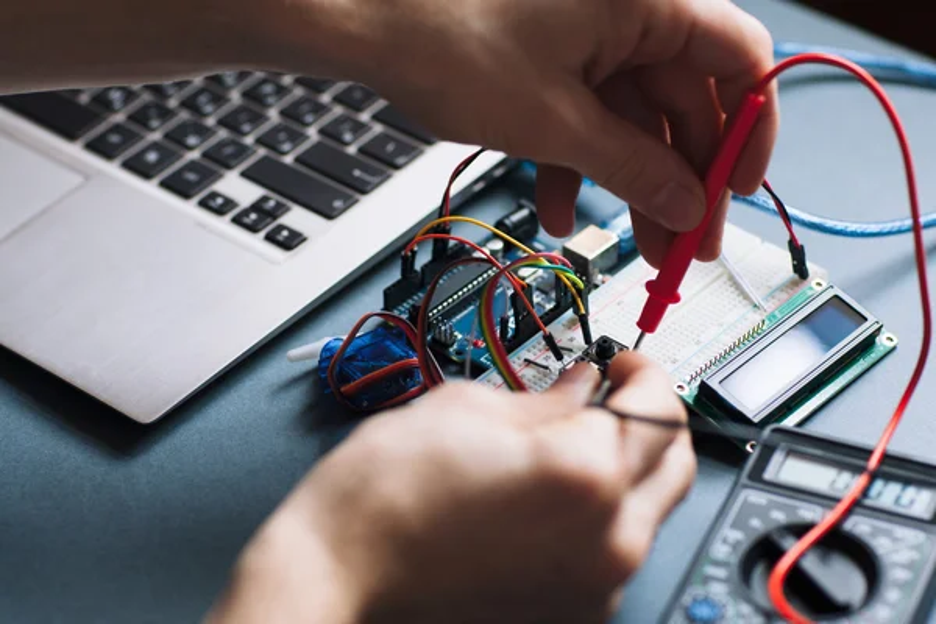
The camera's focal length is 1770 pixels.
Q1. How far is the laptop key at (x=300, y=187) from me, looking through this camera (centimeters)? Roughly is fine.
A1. The laptop key at (x=300, y=187) is at a depth of 65 cm.

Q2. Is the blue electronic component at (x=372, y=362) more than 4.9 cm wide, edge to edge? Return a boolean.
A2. false

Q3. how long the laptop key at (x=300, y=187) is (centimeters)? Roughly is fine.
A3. The true length of the laptop key at (x=300, y=187), not its pixel size, is 4 cm.

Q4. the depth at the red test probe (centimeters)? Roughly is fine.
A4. The z-distance from the camera to the red test probe is 54 cm.

